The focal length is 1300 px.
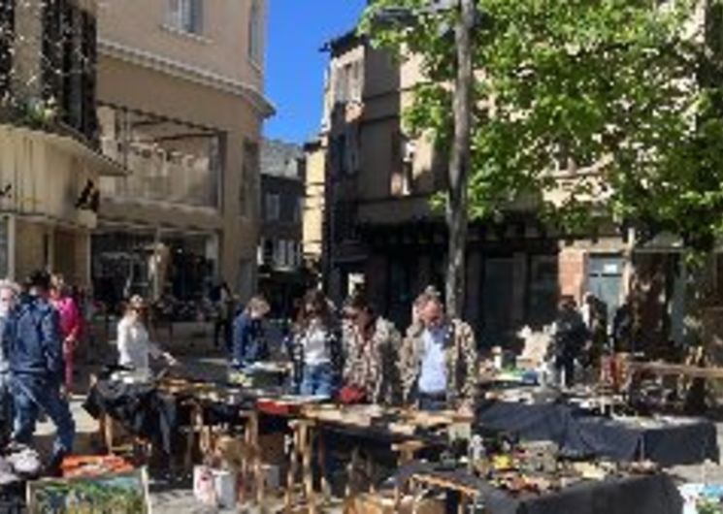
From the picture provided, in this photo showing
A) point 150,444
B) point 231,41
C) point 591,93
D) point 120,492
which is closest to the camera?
point 120,492

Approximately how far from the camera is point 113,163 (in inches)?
1038

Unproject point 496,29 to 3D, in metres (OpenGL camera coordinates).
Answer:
(2.03, 3.42, -19.55)

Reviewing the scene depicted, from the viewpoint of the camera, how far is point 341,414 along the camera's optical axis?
441 inches

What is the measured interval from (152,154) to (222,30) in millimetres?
3743

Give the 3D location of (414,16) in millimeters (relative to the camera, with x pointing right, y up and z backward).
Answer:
(642, 2888, -15617)

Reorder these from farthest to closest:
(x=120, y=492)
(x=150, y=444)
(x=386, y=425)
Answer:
(x=150, y=444) → (x=386, y=425) → (x=120, y=492)

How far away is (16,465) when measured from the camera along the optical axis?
9234 mm

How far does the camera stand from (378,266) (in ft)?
131

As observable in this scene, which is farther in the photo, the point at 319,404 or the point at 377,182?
the point at 377,182

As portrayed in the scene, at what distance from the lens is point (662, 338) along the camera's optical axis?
24.2m

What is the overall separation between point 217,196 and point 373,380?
67.3ft

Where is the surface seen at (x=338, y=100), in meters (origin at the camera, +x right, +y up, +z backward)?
(-0.79, 5.32, -44.06)

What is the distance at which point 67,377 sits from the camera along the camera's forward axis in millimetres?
16172

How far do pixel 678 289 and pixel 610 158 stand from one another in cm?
762

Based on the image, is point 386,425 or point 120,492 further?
point 386,425

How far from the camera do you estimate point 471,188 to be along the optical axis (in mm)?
19938

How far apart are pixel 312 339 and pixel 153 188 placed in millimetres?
18146

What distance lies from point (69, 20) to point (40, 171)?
10.7 ft

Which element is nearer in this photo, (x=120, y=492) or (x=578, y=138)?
(x=120, y=492)

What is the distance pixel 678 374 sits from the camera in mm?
18094

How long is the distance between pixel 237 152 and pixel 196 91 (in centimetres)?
237

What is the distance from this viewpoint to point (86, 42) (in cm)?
2500
